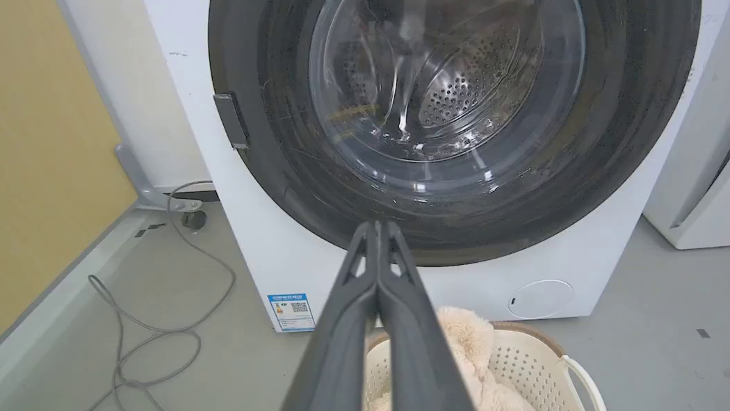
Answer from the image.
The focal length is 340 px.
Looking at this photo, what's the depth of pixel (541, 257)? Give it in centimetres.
52.0 centimetres
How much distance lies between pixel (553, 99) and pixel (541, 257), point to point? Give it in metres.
0.251 metres
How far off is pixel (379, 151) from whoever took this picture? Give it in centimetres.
46.3 centimetres
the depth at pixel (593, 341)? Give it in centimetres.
59.6 centimetres
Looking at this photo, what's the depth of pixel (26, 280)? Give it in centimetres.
74.7 centimetres
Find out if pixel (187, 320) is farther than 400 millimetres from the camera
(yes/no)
yes
